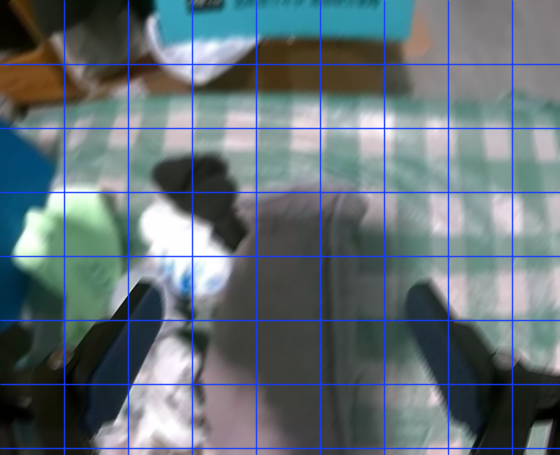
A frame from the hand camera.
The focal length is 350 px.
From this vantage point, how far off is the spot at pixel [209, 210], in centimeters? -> approx. 25.8 centimeters
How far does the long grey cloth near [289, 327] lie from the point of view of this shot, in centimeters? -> approx. 21.5 centimeters
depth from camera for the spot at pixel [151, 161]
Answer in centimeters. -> approx. 30.6 centimeters
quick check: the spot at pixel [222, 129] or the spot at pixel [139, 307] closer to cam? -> the spot at pixel [139, 307]
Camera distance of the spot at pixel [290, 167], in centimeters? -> approx. 29.6 centimeters
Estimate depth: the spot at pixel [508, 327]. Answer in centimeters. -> approx. 23.7 centimeters
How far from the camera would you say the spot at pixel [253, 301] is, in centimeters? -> approx. 22.0 centimeters
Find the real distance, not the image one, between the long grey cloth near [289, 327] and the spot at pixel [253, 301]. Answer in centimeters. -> approx. 2.8 centimeters
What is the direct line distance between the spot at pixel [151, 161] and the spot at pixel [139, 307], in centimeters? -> approx. 24.0 centimeters
